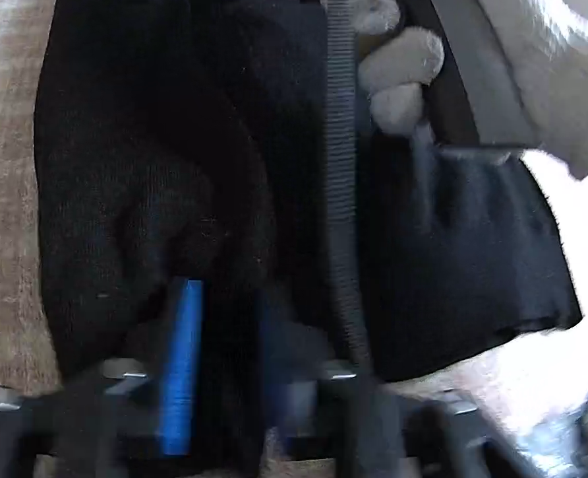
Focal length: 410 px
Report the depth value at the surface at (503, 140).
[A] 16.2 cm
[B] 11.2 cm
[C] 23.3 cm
B

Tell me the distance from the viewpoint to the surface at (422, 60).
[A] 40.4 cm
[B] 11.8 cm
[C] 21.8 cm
B

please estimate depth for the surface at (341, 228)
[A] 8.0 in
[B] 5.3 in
B

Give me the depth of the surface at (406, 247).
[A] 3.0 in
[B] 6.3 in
B

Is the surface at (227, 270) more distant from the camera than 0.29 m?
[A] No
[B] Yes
A

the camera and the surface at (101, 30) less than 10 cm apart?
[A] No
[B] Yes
A

